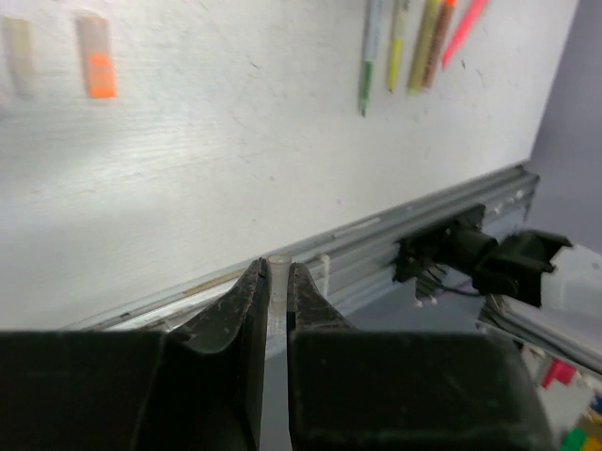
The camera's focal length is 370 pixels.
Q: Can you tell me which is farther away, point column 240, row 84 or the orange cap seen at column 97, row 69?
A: Point column 240, row 84 is the more distant one.
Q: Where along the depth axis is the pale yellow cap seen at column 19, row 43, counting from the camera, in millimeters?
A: That's 176 millimeters.
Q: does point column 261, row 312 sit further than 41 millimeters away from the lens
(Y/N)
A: Y
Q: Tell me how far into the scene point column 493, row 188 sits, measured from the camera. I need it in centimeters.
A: It's 59.5 centimeters away.
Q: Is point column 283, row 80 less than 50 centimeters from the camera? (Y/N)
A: Y
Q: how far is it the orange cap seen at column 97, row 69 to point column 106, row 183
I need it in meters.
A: Roughly 0.065 meters.
